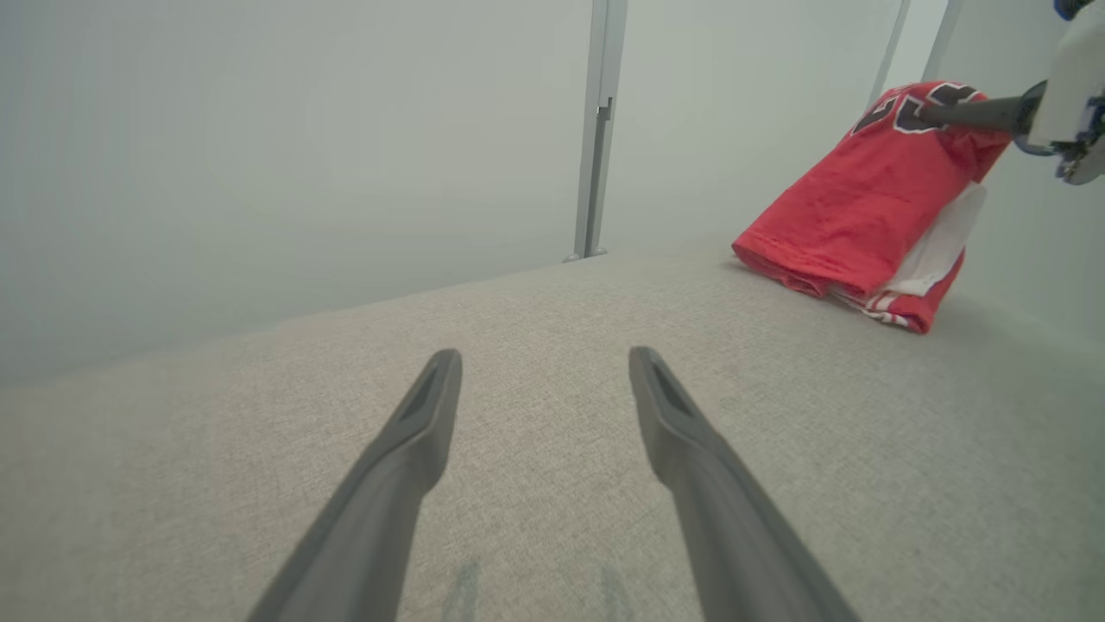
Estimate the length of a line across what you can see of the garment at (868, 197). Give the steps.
True size ≈ 17.8 cm
Edge pixels: (832, 293), (913, 84)
Size in pixels = √((913 − 832)² + (293 − 84)²) = 224 px
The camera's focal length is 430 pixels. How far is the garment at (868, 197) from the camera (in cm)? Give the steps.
Depth = focal length × true size ÷ size in pixels = 430 × 17.8 ÷ 224 = 34.2 cm
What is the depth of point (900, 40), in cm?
111.3
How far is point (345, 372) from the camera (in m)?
0.24
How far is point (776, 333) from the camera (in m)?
0.29
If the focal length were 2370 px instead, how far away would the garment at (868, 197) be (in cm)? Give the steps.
Depth = focal length × true size ÷ size in pixels = 2370 × 17.8 ÷ 224 = 188.3 cm
